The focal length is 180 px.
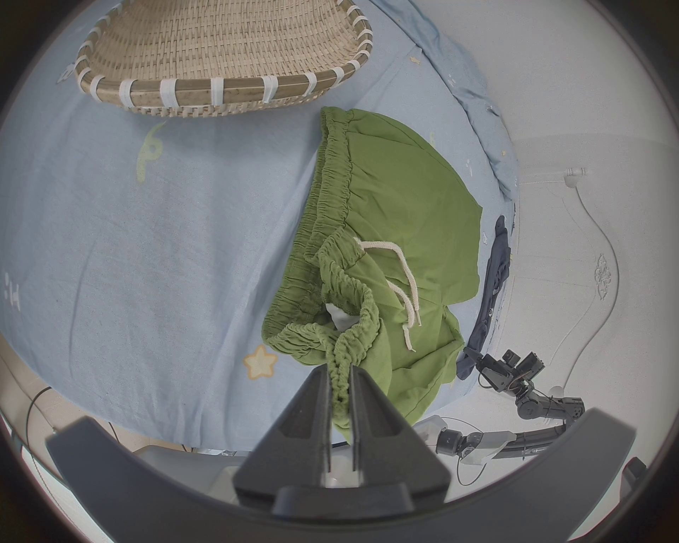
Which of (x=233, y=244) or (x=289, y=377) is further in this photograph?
(x=289, y=377)

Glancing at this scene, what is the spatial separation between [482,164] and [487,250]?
11.66 inches

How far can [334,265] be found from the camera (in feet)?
0.452

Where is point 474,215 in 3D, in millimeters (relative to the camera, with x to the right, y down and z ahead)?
(347, -145, 395)

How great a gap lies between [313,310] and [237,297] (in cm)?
6.6

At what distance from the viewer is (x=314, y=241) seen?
15.6 cm

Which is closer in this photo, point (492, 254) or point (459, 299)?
point (459, 299)

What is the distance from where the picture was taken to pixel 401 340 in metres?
0.269

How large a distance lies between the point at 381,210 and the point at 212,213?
16.1 cm

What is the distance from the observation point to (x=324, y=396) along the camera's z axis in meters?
0.065

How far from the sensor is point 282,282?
5.85 inches

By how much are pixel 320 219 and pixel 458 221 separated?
1.023 feet

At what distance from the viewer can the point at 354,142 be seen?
0.170m

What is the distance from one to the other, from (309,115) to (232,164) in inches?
3.81

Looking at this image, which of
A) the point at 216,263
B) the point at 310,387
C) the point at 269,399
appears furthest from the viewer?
the point at 269,399

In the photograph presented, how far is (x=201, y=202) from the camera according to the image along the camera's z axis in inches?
4.72

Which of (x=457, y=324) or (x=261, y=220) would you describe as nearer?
(x=261, y=220)

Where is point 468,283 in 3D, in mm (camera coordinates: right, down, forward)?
(304, 27, 379)

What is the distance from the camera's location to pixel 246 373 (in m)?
0.154

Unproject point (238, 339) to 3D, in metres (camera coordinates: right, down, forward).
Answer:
(-0.091, 0.061, 0.147)

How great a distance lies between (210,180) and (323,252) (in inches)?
4.43

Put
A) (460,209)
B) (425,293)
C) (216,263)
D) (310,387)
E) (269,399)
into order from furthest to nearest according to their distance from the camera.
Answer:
(460,209)
(425,293)
(269,399)
(216,263)
(310,387)

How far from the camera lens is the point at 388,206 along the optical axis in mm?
189
